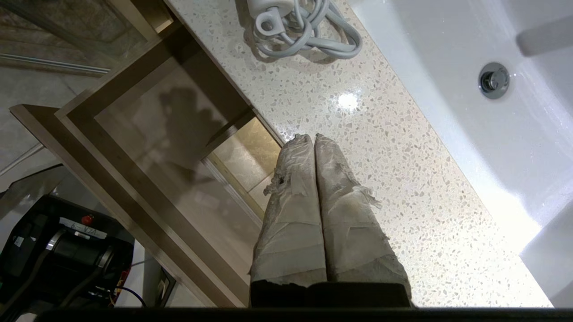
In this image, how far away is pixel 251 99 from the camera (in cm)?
26.6

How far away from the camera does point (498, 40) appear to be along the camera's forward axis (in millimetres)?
490

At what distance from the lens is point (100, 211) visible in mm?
779

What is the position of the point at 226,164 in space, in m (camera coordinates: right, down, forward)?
(-0.182, 0.009, 0.861)

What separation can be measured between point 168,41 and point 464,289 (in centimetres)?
76.1

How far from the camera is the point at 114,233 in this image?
31.09 inches

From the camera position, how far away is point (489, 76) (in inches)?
19.75

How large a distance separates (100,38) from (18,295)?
751 millimetres

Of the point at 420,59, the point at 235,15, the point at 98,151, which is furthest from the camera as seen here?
the point at 98,151

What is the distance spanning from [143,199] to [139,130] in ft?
0.68

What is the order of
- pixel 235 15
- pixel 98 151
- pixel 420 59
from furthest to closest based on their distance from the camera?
pixel 98 151, pixel 420 59, pixel 235 15

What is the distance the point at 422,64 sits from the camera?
0.47 m

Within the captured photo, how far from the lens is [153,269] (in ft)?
2.78

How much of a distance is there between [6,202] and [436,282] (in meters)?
0.98

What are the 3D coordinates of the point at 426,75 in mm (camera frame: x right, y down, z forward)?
(232, -143, 474)

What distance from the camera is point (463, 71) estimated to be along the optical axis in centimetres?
48.9

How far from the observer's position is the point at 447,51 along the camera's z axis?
476 mm

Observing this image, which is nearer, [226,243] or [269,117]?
[269,117]

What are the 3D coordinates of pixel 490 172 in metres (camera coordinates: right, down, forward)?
(0.370, 0.020, 0.517)

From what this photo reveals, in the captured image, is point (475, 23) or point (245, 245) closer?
point (475, 23)

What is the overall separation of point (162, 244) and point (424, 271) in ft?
1.86

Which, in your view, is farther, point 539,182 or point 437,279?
point 539,182

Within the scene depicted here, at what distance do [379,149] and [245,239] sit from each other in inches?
26.87
